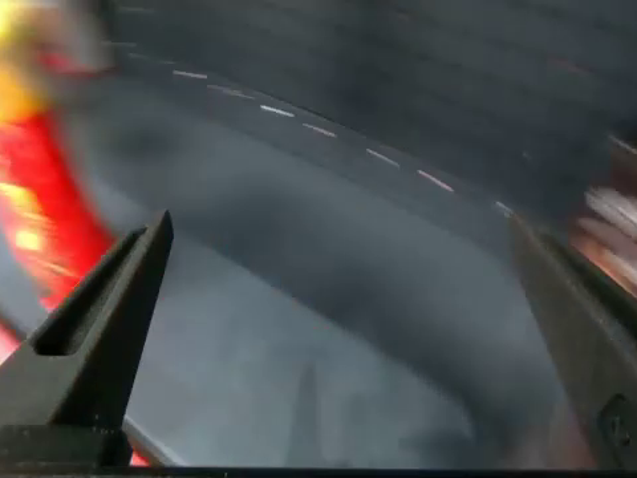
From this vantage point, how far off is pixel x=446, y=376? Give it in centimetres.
Roughly 32.6cm.
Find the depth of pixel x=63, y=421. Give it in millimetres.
Roughly 66mm.
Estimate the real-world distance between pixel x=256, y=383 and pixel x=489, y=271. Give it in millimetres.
Roughly 230mm.
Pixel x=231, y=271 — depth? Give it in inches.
Roughly 14.8in.
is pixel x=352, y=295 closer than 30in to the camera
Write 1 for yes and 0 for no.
1
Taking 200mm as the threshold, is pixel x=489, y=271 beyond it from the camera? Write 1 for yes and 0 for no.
1
